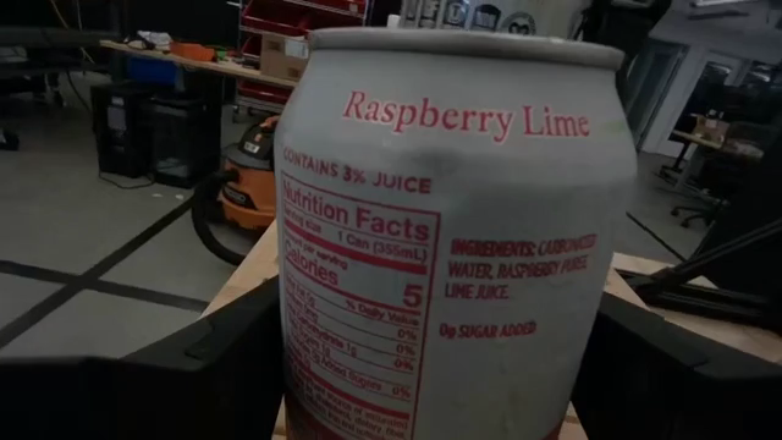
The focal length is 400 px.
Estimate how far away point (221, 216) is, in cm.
214.2
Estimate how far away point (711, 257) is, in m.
0.591
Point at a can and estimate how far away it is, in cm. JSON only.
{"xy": [455, 153], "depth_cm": 5.5}
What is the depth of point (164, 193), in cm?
236.6
